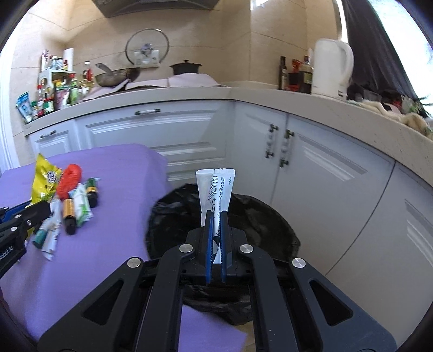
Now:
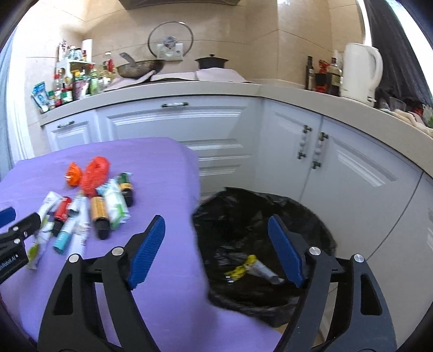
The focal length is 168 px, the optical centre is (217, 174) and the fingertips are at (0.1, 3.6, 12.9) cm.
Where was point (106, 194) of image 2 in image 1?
[74, 196]
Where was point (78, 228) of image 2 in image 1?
[52, 226]
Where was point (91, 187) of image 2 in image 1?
[65, 191]
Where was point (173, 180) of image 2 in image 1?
[134, 183]
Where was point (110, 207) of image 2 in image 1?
[76, 207]
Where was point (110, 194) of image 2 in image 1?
[77, 196]
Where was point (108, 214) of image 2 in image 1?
[74, 212]
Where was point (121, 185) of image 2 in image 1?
[88, 188]
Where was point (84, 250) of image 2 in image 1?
[56, 244]
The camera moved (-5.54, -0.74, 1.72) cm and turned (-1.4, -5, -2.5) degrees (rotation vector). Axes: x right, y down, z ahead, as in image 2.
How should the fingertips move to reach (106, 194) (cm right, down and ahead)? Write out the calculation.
Match in image 1: (74, 196)
Lens distortion: too large to triangulate
Depth ~ 19.2 cm
Right of the camera ~ -15.2 cm
Down from the camera ~ 2.7 cm
Offset = (right, down, depth) - fingertips = (-15.2, 2.7, 19.2) - (0.1, 3.6, 12.9) = (-15.3, -0.9, 6.3) cm
If I closed now, would that point be between the fingertips? no
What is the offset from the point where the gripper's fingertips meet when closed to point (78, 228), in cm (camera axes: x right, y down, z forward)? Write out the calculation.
Match in image 1: (52, 226)
Lens distortion: too large to triangulate
Depth ~ 15.2 cm
Right of the camera ~ -17.9 cm
Down from the camera ~ 7.0 cm
Offset = (right, down, depth) - fingertips = (-17.9, 7.0, 15.2) - (0.1, 3.6, 12.9) = (-18.0, 3.4, 2.3) cm
If I closed now, would that point be between the fingertips? no
